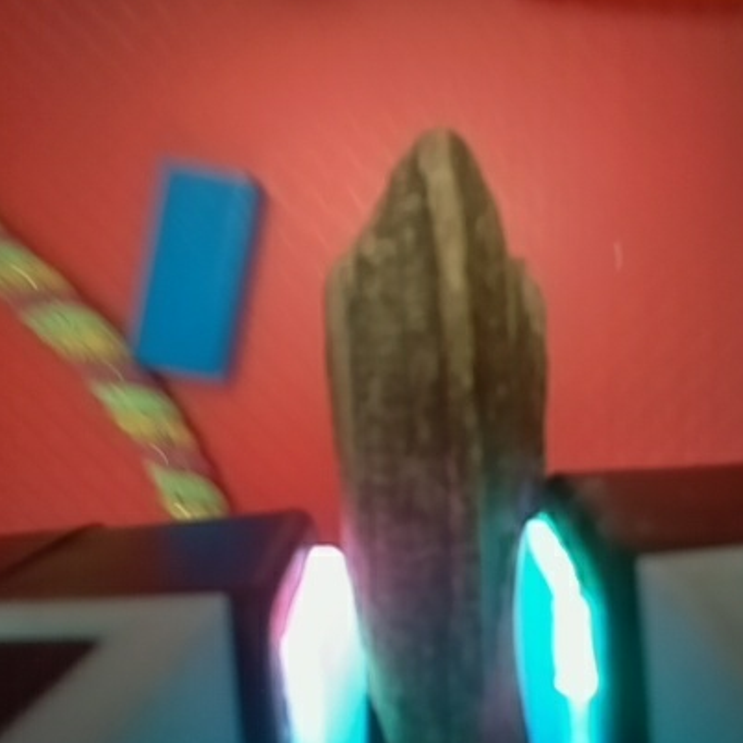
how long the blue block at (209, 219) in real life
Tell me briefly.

The longest measurement of the blue block at (209, 219) is around 62 mm.

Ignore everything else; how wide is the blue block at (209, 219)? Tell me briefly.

The blue block at (209, 219) is roughly 29 mm across.

